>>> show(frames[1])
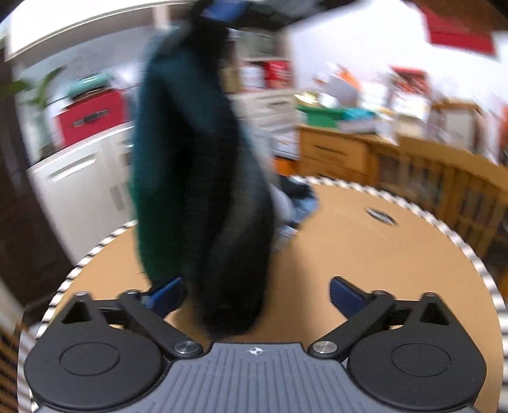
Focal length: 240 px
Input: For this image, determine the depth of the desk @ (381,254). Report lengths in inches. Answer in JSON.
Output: {"value_in": 13.8}
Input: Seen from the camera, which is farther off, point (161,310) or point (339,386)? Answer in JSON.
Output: {"value": "point (161,310)"}
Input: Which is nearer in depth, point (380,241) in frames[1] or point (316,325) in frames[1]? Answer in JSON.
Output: {"value": "point (316,325) in frames[1]"}
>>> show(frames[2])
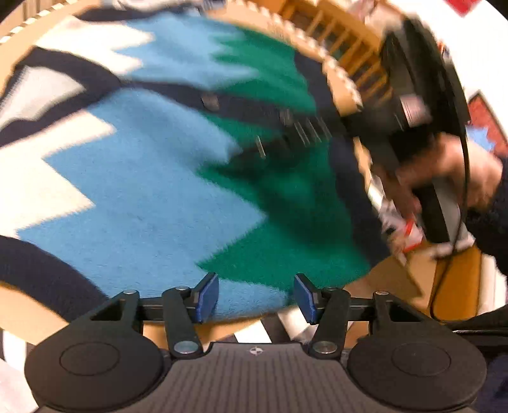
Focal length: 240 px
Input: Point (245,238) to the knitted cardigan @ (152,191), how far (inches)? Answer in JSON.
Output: {"value_in": 3.5}
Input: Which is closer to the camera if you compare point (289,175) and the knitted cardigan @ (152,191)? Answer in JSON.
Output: {"value": "knitted cardigan @ (152,191)"}
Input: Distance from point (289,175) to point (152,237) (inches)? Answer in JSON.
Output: {"value_in": 6.1}
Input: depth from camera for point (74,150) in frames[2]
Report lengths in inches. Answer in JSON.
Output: {"value_in": 6.5}
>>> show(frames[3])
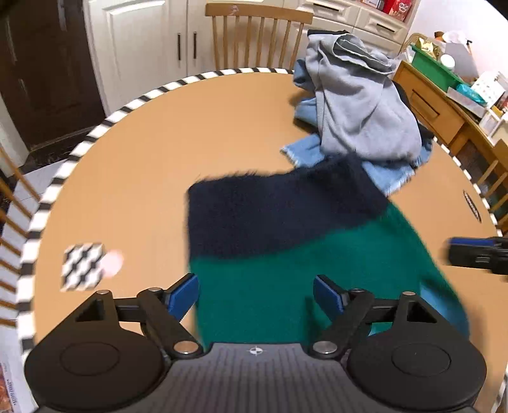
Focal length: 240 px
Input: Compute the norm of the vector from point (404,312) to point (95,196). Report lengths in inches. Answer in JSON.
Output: {"value_in": 13.2}
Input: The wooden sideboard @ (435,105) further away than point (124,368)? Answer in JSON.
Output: {"value": true}
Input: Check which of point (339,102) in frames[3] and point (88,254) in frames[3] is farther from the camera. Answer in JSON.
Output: {"value": "point (339,102) in frames[3]"}
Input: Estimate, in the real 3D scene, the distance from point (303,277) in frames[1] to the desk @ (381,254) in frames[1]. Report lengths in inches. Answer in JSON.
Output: {"value_in": 5.5}
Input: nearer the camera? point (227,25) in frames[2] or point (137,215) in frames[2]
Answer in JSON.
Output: {"value": "point (137,215) in frames[2]"}
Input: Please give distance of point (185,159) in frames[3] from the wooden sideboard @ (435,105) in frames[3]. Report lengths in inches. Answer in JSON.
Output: {"value_in": 41.3}
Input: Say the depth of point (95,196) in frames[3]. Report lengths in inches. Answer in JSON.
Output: {"value_in": 10.2}
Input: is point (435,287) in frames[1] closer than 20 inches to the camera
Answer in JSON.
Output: {"value": true}
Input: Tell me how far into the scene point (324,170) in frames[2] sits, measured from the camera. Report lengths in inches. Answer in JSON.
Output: {"value_in": 10.9}
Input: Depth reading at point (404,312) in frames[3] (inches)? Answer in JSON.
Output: {"value_in": 2.8}
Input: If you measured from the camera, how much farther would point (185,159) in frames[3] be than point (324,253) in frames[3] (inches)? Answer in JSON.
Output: {"value_in": 2.7}
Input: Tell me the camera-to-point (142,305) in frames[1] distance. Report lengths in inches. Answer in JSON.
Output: {"value_in": 3.2}
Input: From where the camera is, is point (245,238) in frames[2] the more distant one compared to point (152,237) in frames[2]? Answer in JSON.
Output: {"value": true}
